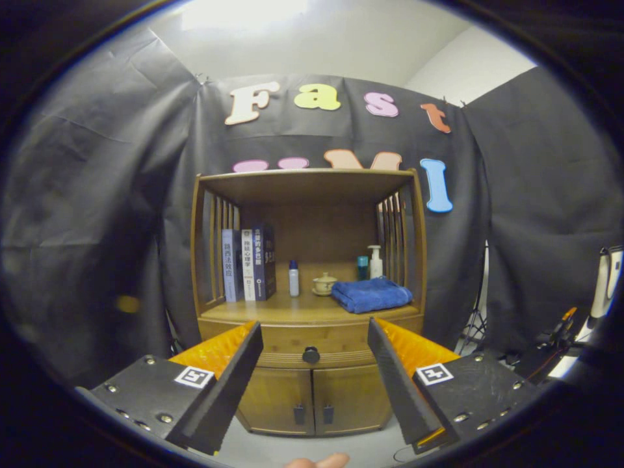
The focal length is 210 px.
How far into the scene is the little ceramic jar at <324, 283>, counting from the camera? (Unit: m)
0.663
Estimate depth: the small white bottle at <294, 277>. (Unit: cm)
68.3
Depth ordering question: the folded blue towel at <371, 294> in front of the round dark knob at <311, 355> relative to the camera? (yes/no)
no
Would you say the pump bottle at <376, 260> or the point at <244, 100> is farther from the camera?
point at <244, 100>
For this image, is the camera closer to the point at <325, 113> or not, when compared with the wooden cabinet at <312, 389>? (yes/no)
no
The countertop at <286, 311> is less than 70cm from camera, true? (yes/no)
yes
